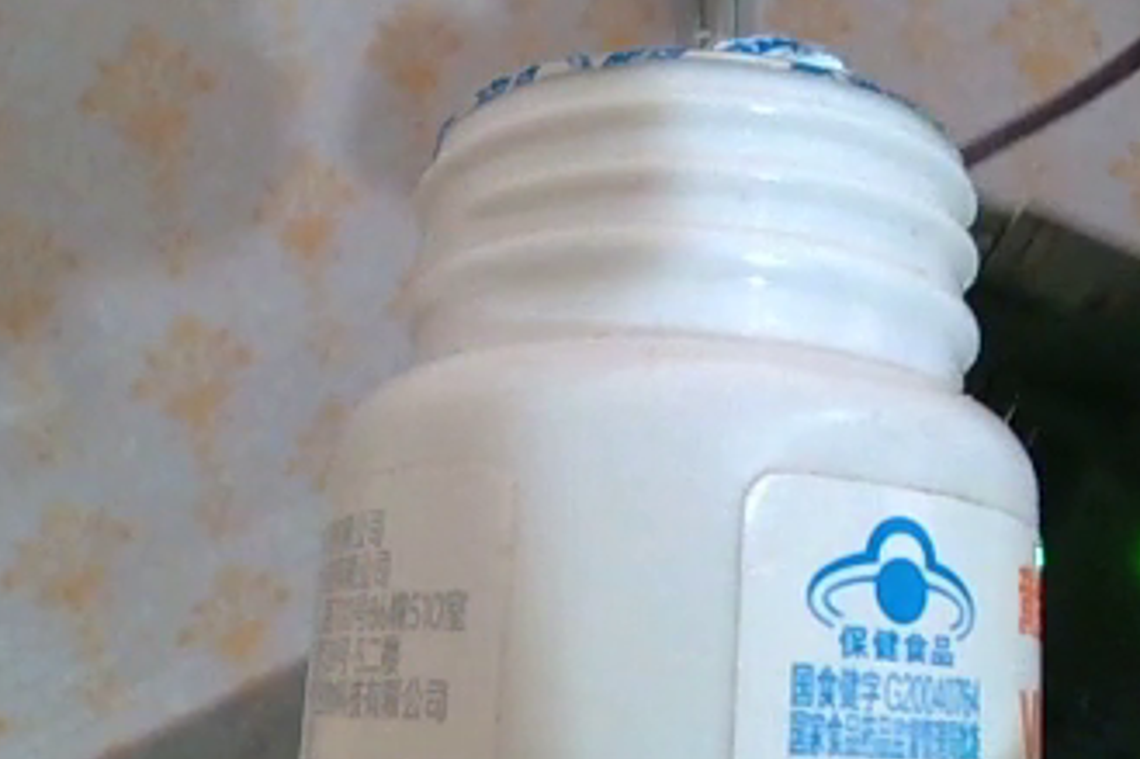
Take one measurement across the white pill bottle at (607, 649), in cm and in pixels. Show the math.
Physical size ≈ 4.0 cm
Opposite edges: (317, 649), (1037, 649)
Apparent size = 1037 - 317 = 720 px
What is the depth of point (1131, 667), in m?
0.24
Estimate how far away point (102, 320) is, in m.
0.57
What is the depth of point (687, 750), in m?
0.06
